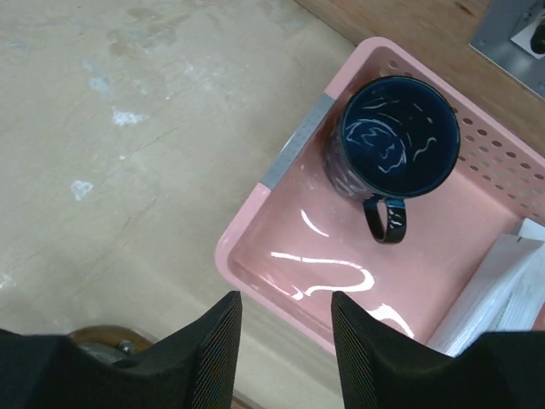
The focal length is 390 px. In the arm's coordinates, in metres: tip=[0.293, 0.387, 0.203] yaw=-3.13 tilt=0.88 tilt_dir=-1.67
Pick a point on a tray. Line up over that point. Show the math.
Tray: pixel (298, 251)
Going straight down, the gripper lands at: (258, 273)
Offset right in the image: about 0.035 m
Offset up in the image: about 0.020 m
Image right, in the arm's axes = (cos(yaw), sin(yaw)) = (cos(-3.13), sin(-3.13)) = (-1.000, -0.012)
Image up, in the arm's axes = (-sin(yaw), cos(yaw)) = (0.012, -1.000)
Move = offset right * image right + offset up * image up = 0.035 * (-1.000, -0.012) + 0.020 * (0.012, -1.000) = (-0.035, -0.020) m
Target = tip + move = (0.293, 0.387) + (-0.035, -0.020) = (0.258, 0.367) m
Length of the move = sqrt((-0.035)^2 + (-0.020)^2) = 0.040 m
Lined up before the move (within 0.02 m)? 0.040 >= 0.02, so no
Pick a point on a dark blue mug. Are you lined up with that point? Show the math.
Dark blue mug: pixel (392, 147)
Going straight down, the gripper lands at: (258, 273)
Offset right in the image: about 0.119 m
Offset up in the image: about 0.113 m
Image right, in the arm's axes = (cos(yaw), sin(yaw)) = (cos(-3.13), sin(-3.13)) = (-1.000, -0.012)
Image up, in the arm's axes = (-sin(yaw), cos(yaw)) = (0.012, -1.000)
Move = offset right * image right + offset up * image up = 0.119 * (-1.000, -0.012) + 0.113 * (0.012, -1.000) = (-0.118, -0.114) m
Target = tip + move = (0.293, 0.387) + (-0.118, -0.114) = (0.175, 0.273) m
Length of the move = sqrt((-0.118)^2 + (-0.114)^2) = 0.164 m
Lined up (within 0.02 m)? 0.164 >= 0.02, so no
